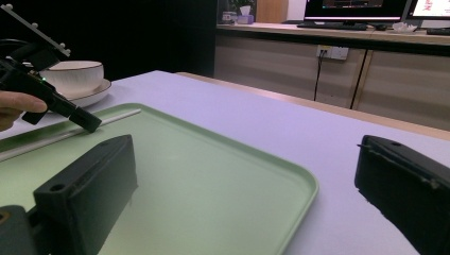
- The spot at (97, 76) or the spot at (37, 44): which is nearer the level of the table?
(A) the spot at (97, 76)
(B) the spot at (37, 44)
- A
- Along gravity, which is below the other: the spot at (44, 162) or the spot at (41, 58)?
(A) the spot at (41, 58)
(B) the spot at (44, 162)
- B
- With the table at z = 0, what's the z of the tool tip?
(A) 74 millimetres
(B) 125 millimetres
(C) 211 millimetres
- B
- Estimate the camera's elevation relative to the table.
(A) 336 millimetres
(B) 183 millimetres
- B
